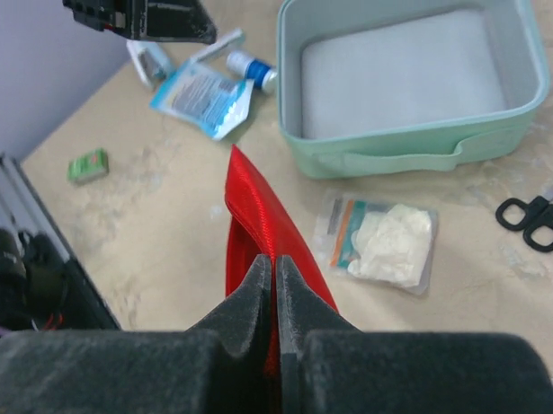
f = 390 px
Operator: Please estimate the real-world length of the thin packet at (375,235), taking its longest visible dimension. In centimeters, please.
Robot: That's around 12.7 cm.
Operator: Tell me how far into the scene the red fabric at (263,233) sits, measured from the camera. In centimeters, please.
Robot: Its depth is about 15.9 cm.
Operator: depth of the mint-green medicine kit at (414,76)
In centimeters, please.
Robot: Maybe 47.1 cm.
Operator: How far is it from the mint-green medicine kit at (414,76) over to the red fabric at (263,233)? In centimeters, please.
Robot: 40.0 cm or so.
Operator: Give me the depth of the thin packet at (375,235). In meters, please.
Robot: I'd estimate 0.414 m.
